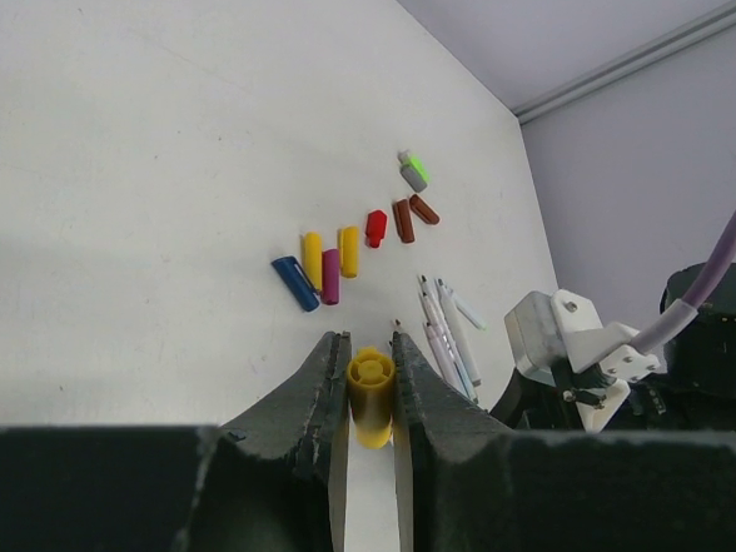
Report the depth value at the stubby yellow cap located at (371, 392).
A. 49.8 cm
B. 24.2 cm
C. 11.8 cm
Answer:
C. 11.8 cm
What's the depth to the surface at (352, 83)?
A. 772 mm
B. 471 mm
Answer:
B. 471 mm
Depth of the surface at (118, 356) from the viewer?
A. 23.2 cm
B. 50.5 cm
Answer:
A. 23.2 cm
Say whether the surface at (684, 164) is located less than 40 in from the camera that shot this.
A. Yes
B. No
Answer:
A. Yes
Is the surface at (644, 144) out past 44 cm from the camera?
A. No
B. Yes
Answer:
B. Yes
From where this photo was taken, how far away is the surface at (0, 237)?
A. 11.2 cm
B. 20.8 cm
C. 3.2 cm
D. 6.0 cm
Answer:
B. 20.8 cm
